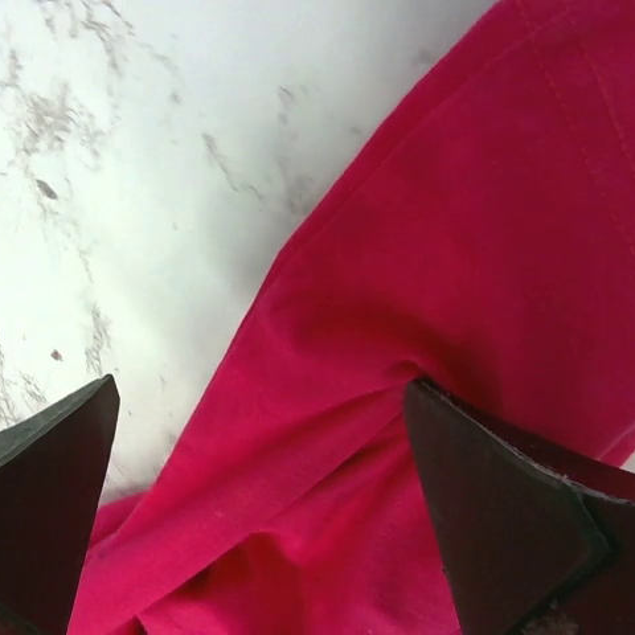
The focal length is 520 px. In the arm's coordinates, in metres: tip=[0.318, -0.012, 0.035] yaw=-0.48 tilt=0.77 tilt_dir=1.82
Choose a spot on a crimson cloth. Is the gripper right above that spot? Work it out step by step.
Crimson cloth: at (498, 252)
Where the gripper would land: (273, 382)
Offset right in the image ≈ 0.057 m
Offset up in the image ≈ 0.043 m
Image right, in the arm's axes = (cos(yaw), sin(yaw)) = (cos(-0.48), sin(-0.48)) = (0.887, -0.462)
Image up, in the arm's axes = (-sin(yaw), cos(yaw)) = (0.462, 0.887)
Move = offset right · image right + offset up · image up = 0.057 · (0.887, -0.462) + 0.043 · (0.462, 0.887) = (0.070, 0.012) m
New position = tip + move = (0.318, -0.012) + (0.070, 0.012) = (0.388, 0.000) m
Distance to move = √(0.070² + 0.012²) = 0.071 m
Lined up (within 0.02 m)? 0.071 ≥ 0.02, so no
